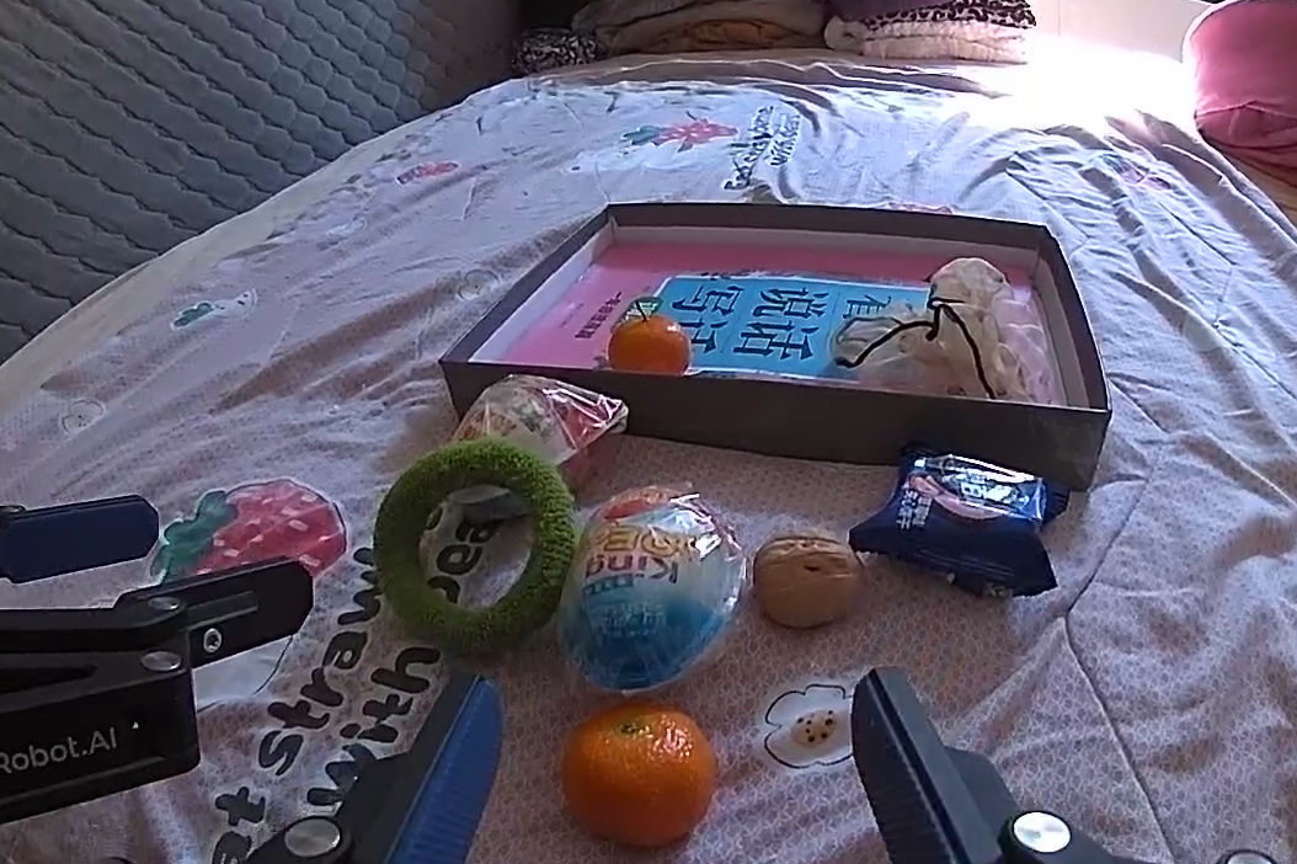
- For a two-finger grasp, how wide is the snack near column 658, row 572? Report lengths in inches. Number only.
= 1.8
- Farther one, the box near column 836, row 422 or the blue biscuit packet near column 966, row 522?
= box
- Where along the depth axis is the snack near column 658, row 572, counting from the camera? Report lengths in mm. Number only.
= 205
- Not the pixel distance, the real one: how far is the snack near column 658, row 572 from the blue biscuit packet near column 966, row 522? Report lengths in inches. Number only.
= 4.0
